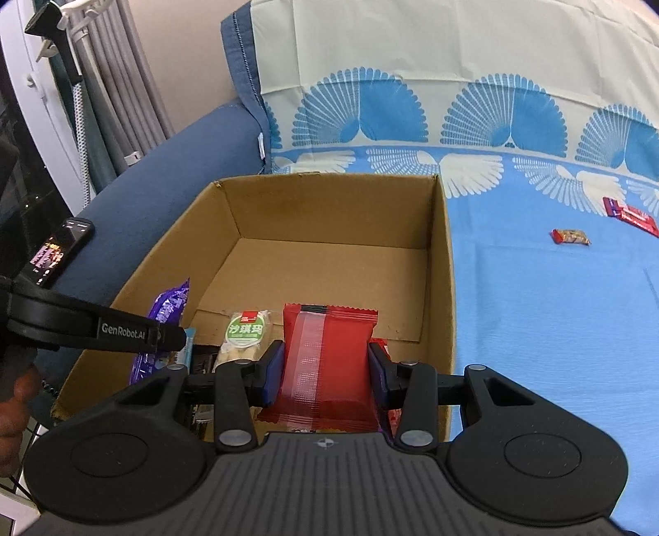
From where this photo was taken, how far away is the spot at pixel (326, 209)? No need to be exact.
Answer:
I'd estimate 36 centimetres.
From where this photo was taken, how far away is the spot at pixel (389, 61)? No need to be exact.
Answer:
I'd estimate 47 centimetres.
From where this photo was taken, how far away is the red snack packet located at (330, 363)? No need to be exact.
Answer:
I'd estimate 13 centimetres.
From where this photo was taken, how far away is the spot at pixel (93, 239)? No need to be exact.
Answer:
I'd estimate 29 centimetres.
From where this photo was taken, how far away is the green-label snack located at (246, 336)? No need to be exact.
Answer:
I'd estimate 29 centimetres.
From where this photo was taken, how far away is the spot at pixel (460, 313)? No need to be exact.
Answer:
I'd estimate 33 centimetres.
